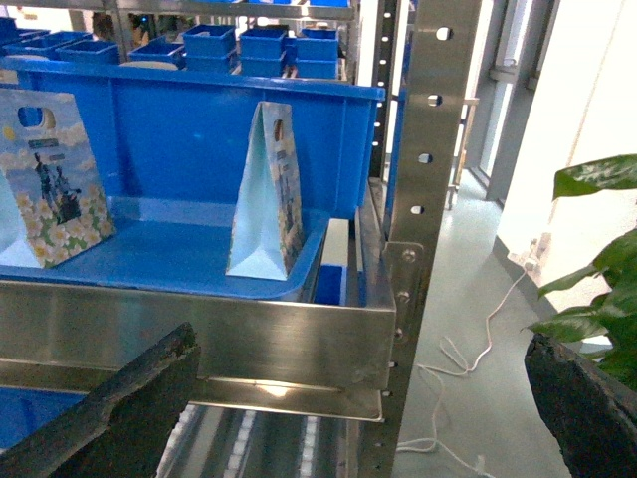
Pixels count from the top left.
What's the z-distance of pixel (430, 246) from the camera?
400 millimetres
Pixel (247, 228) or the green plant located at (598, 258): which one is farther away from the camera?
the green plant located at (598, 258)
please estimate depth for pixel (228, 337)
290 millimetres
